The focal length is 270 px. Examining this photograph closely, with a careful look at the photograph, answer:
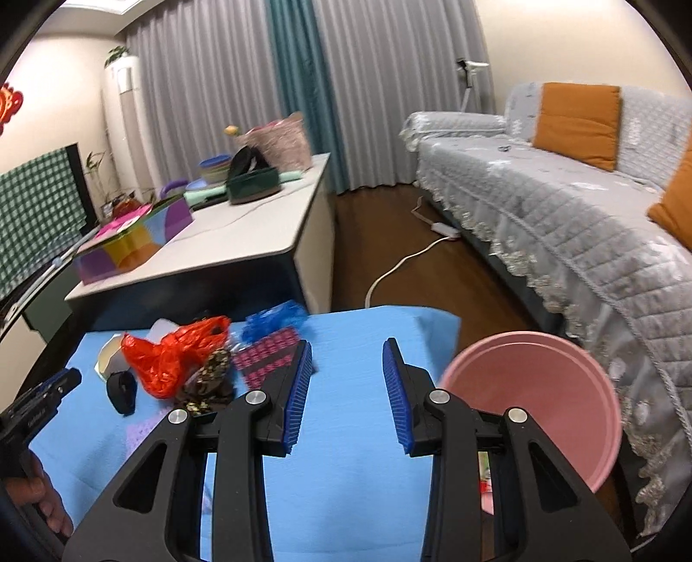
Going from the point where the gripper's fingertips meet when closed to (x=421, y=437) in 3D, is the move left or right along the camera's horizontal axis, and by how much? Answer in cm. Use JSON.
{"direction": "right", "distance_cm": 1.9}

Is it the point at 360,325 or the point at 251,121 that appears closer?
the point at 360,325

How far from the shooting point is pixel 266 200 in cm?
55.4

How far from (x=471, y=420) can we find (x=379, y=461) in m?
0.163

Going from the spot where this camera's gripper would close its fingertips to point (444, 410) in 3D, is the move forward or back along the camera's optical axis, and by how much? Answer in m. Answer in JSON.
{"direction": "back", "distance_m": 0.064}

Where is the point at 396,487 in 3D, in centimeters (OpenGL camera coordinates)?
(3.9, -15.8, -16.0)

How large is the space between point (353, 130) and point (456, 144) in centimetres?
106.6

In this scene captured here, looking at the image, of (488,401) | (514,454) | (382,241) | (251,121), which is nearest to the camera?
(514,454)

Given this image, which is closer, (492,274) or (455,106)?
(492,274)

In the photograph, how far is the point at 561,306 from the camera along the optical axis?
0.449 metres

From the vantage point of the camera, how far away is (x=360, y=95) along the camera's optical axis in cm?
165.4

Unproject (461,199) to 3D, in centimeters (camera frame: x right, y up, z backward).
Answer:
(45.6, 33.2, -94.3)

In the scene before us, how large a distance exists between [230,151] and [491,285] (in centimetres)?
207.7

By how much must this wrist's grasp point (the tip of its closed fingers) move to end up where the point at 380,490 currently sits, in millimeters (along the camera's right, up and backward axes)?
(26, -124, -31)

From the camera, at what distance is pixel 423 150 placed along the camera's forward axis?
1.309 meters

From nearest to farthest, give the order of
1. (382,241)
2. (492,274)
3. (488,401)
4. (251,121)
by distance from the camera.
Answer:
1. (488,401)
2. (492,274)
3. (382,241)
4. (251,121)

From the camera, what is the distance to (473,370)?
30.8cm

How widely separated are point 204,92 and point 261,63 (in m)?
0.524

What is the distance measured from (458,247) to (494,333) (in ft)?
1.689

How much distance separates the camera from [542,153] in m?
0.816

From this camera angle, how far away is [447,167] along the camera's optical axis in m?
1.006

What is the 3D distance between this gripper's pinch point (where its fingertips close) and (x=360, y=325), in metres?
0.197

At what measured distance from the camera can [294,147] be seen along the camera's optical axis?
2.474 feet

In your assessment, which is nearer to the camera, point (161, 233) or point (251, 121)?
point (161, 233)

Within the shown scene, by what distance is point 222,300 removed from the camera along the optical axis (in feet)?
1.123

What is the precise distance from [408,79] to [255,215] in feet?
6.402

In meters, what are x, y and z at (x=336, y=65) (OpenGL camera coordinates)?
(-0.071, 1.652, -1.500)
